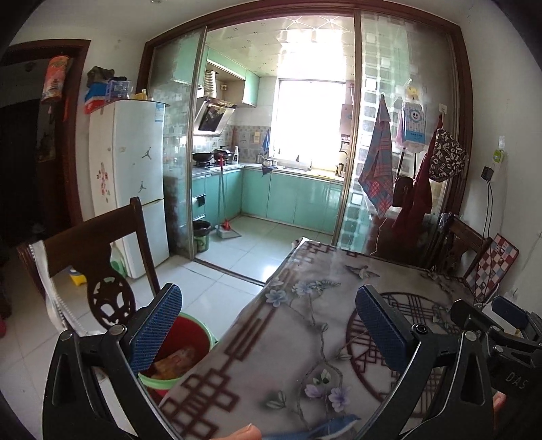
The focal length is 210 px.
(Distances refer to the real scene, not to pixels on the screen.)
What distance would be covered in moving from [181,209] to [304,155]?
205.9 cm

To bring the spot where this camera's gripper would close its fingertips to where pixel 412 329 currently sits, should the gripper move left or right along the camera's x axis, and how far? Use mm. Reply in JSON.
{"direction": "right", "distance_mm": 61}

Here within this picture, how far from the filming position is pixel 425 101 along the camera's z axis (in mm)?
819

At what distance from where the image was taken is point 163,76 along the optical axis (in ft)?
4.751

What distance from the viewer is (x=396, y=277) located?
2.043 ft

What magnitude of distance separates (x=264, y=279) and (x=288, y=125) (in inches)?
95.08

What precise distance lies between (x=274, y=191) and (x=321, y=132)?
1.170 meters

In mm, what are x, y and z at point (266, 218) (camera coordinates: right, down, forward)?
(-11, -53, 3058)

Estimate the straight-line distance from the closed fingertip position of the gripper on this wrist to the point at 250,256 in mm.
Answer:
1992

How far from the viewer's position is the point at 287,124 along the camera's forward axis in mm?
3023

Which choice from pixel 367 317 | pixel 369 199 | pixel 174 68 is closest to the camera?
pixel 367 317

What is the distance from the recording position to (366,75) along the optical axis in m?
0.925

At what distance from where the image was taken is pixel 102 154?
3.749 feet

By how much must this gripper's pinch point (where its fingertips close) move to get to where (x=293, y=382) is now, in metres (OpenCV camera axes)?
(0.048, 0.253, 0.158)

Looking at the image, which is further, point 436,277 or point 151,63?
point 151,63

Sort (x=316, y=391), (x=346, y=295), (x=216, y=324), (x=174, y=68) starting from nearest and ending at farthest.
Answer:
(x=316, y=391), (x=346, y=295), (x=216, y=324), (x=174, y=68)

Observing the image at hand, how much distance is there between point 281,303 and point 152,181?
58.84 inches

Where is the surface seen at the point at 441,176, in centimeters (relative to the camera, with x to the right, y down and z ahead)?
(89.9, -23.5, 77.2)

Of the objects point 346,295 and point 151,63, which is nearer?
point 346,295

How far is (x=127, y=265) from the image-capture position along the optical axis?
1441mm

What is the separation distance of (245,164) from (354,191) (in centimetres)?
216.0

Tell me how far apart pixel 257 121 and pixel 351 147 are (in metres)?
2.481

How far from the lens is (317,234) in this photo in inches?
109.20

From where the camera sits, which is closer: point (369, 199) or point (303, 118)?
point (369, 199)

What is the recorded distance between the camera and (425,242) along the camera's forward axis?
1.087 meters

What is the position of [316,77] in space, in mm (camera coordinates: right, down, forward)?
(764, -2227, 2567)

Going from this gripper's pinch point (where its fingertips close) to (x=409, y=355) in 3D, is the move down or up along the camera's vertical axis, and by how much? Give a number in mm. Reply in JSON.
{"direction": "down", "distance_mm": 17}
